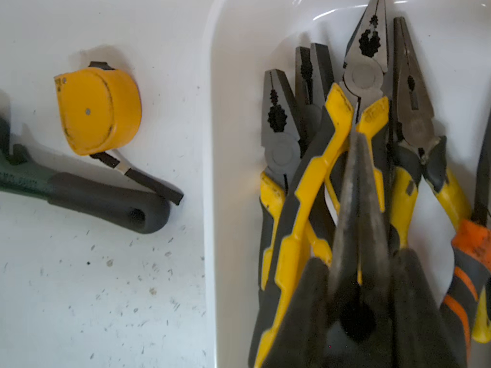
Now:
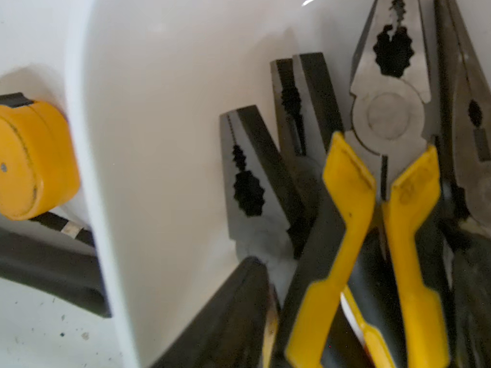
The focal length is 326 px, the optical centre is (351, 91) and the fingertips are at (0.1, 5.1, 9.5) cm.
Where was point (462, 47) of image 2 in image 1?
[407, 46]
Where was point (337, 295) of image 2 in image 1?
[326, 170]
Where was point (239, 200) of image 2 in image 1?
[271, 122]
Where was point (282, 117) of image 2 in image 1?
[299, 81]
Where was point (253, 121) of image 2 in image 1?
[283, 77]
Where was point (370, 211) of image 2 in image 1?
[348, 124]
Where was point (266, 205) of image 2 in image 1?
[286, 125]
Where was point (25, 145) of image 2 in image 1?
[111, 95]
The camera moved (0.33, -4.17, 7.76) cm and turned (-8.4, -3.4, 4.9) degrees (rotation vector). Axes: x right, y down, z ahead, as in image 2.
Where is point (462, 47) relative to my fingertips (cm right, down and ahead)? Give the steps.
In image 1: (407, 46)
Lens distortion: small
Without the rotation = (407, 46) rotated by (8.4, 3.4, -4.9) degrees = (423, -11)
Parallax in y = -11 - 47 = -58 px
Pixels from centre = -11 - 91 = -102 px
Depth = (focal length * move down - pixels from centre * move ahead) / parallax = (326 * (-4.17) - (-102) * 7.76) / (-58) = (-1359.42 - (-791.52)) / (-58) = -567.9 / (-58) = 9.8 cm
Right of the camera = (x - centre x) * depth / focal length = (462 - 351) * 9.8 / 326 = 3.3 cm
Down from the camera = (y - centre y) * depth / focal length = (47 - 91) * 9.8 / 326 = -1.3 cm
From the fingertips = (right, down, depth) - fingertips = (3.3, -1.3, 9.8) - (0.1, 5.1, 9.5) = (3.2, -6.4, 0.3) cm
Is that point where the fingertips would close? no
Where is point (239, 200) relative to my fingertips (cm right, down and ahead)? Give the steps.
In image 1: (271, 122)
Lens distortion: small
Without the rotation = (271, 122) rotated by (8.4, 3.4, -4.9) degrees = (292, 80)
Parallax in y = 80 - 200 = -120 px
Pixels from centre = 80 - 91 = -11 px
Depth = (focal length * move down - pixels from centre * move ahead) / parallax = (326 * (-4.17) - (-11) * 7.76) / (-120) = (-1359.42 - (-85.36)) / (-120) = -1274.06 / (-120) = 10.6 cm
Right of the camera: about -3.6 cm
Down from the camera: about 3.3 cm
From the fingertips = (right, down, depth) - fingertips = (-3.6, 3.3, 10.6) - (0.1, 5.1, 9.5) = (-3.7, -1.8, 1.1) cm
Is that point where the fingertips would close? no
